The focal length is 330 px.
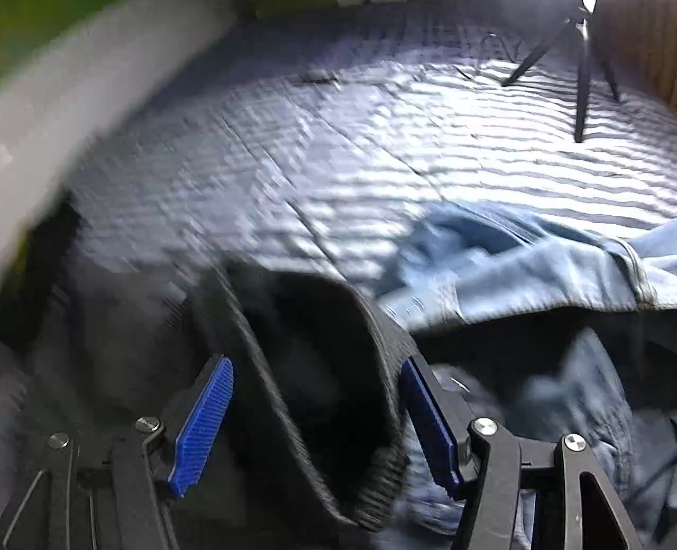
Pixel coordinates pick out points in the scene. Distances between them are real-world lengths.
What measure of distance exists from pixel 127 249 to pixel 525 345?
0.41 m

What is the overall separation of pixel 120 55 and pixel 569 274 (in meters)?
1.14

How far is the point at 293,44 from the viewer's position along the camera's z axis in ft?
2.02

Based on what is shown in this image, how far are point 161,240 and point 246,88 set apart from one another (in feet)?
1.18

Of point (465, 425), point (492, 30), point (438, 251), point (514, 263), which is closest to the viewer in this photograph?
point (465, 425)

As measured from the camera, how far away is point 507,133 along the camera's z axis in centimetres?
28.6

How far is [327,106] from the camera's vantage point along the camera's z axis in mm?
393

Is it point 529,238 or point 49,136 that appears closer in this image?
point 529,238

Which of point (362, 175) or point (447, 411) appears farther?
point (362, 175)

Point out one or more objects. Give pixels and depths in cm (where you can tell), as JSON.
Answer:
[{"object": "blue denim garment", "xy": [551, 269], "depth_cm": 13.6}, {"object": "tripod", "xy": [583, 68]}]

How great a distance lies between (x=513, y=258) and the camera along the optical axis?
15.2 cm

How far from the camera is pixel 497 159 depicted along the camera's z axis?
272 mm

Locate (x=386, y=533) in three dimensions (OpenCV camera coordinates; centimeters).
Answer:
(3.1, 14.6, 14.1)

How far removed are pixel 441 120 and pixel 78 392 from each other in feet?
1.58

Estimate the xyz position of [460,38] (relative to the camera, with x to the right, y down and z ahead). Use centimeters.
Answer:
(23.3, -42.5, 44.9)

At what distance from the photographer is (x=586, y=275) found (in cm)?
12.4

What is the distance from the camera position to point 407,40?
1.589 feet

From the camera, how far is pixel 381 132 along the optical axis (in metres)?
0.33
